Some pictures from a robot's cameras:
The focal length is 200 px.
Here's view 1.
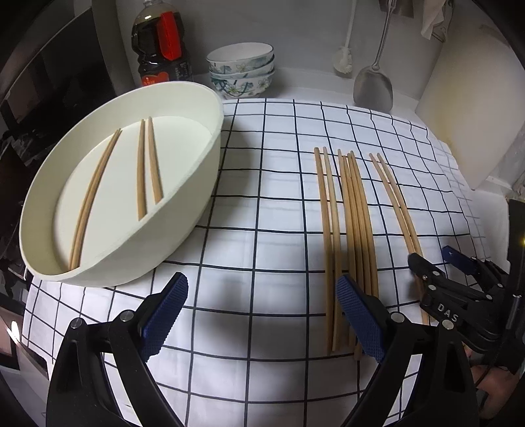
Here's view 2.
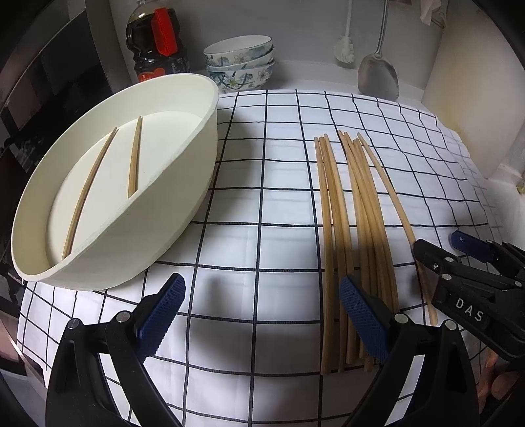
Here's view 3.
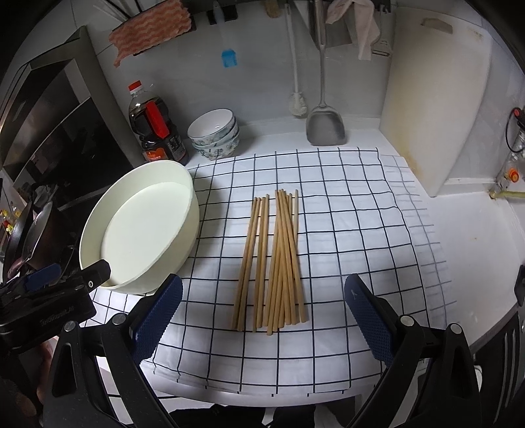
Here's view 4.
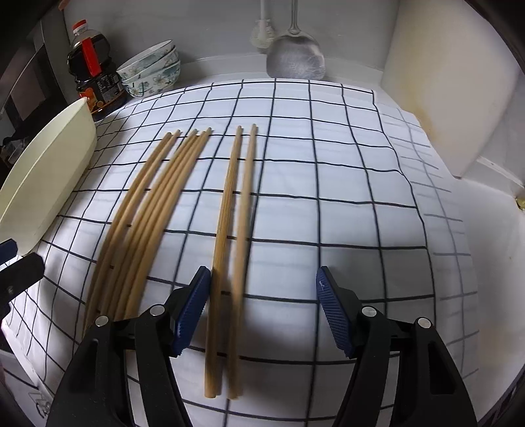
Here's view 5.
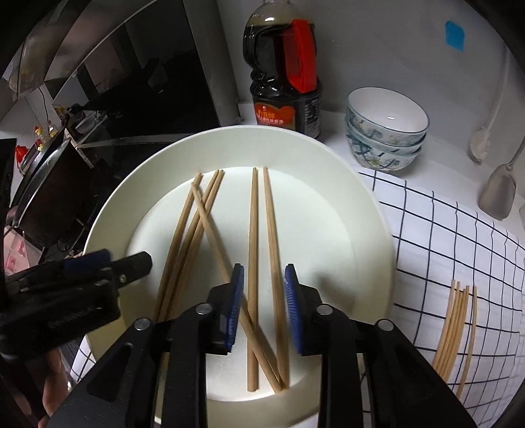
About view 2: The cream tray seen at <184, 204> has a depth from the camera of 5 inches.
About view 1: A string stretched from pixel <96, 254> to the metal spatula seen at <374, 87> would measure 19 inches.
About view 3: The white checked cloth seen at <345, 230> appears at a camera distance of 13 inches.
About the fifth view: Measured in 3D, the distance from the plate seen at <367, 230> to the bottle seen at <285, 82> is 8 inches.
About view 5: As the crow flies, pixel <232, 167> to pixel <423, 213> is 10 inches.
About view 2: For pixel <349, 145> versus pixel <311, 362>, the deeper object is pixel <349, 145>.
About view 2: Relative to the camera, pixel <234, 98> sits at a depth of 11 inches.
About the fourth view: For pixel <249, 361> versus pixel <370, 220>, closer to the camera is pixel <249, 361>.
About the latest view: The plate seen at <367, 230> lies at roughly 6 inches from the camera.
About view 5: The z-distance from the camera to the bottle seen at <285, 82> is 8 inches.
